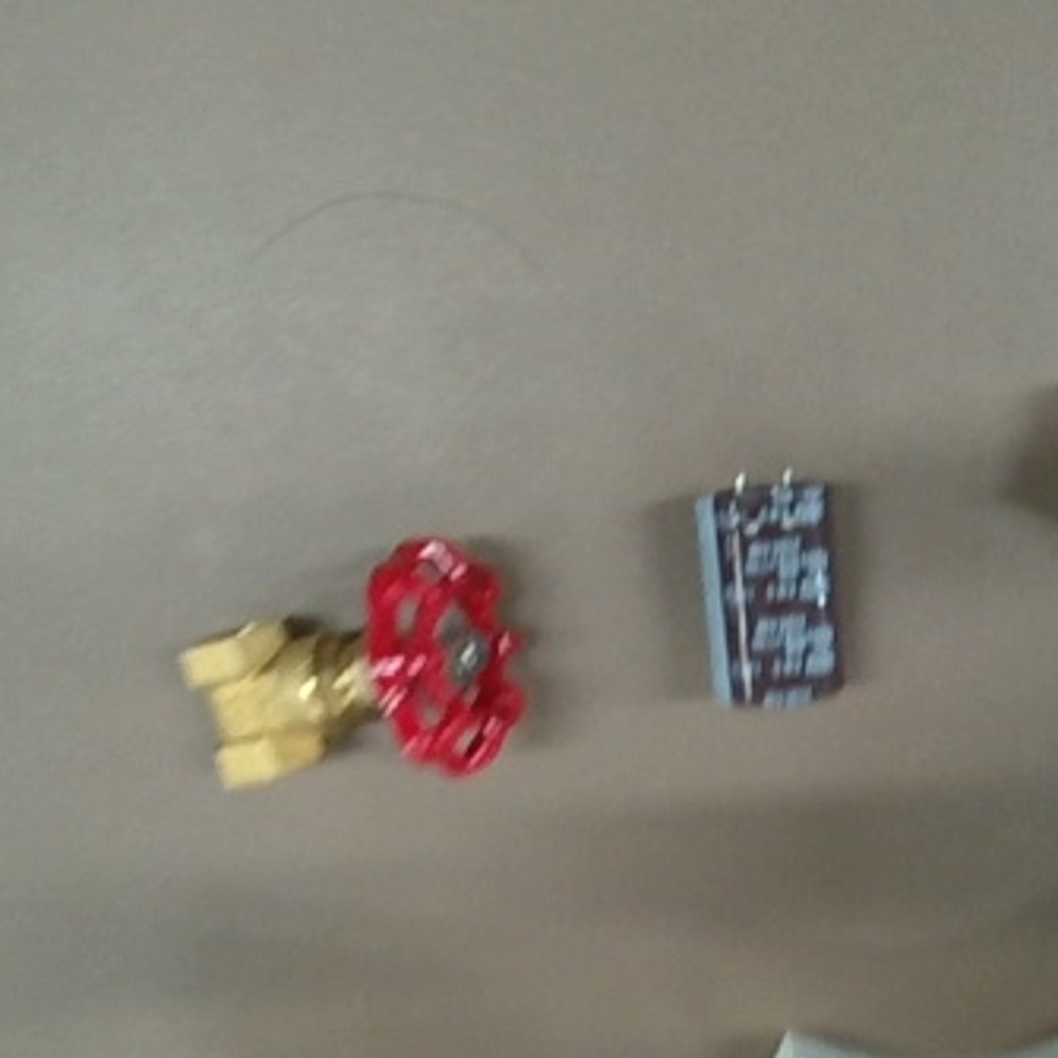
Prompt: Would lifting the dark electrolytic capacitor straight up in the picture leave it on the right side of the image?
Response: yes

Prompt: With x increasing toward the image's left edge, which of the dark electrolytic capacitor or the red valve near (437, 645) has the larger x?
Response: the red valve

